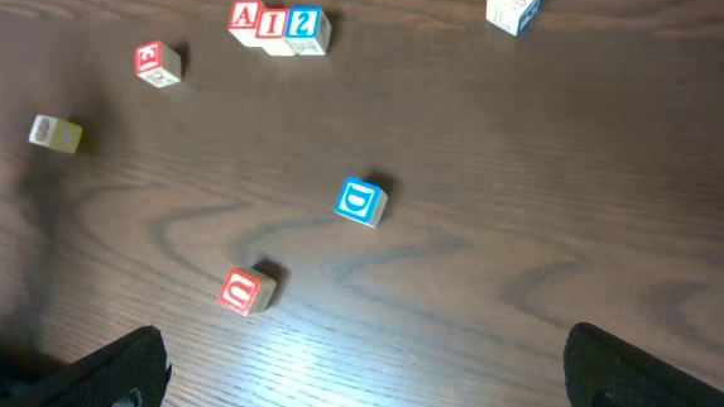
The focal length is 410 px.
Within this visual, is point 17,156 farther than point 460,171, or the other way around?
point 17,156

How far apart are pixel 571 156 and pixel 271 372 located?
0.976 ft

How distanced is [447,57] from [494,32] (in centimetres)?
4.2

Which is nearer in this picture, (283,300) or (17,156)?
(283,300)

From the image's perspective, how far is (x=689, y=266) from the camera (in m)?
0.279

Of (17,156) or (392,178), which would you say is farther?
(17,156)

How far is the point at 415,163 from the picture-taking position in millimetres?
340

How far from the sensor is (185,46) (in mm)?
424

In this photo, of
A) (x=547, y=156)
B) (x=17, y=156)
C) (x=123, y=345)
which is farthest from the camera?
(x=17, y=156)

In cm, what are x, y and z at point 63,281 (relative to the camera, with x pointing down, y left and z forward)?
(8.0, 30.9, 41.7)

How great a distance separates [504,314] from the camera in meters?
0.304

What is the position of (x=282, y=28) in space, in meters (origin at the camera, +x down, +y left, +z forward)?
(-0.153, 0.070, 0.359)

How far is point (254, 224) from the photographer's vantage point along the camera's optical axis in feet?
1.214

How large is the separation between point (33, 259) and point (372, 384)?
387 millimetres

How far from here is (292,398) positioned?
0.335 metres

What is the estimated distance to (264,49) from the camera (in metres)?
0.397

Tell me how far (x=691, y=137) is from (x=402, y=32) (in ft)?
0.774

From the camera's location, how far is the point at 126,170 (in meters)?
0.418

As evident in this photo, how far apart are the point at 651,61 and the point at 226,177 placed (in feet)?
1.189

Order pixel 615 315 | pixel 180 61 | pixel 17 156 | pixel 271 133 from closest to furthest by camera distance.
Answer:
1. pixel 615 315
2. pixel 271 133
3. pixel 180 61
4. pixel 17 156

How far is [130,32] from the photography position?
1.464ft

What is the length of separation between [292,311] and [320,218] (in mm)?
83

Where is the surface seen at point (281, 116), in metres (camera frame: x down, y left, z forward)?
(-0.080, 0.075, 0.381)
